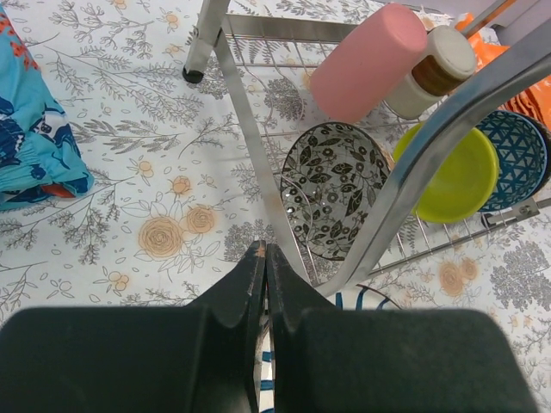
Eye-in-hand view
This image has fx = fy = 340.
Query: To drag the lime bowl seen at <463, 182> toward the middle of the image, which side of it do you hold, right or left?
Result: left
Query: Which way should the pink cup slide to get closer to the centre of the photo, left or right?
Result: left
Query: Which way should the camera turn, left or right, for the lime bowl seen at <463, 182> to still be visible after whatever is at the centre of the current view has left the frame?
Result: right
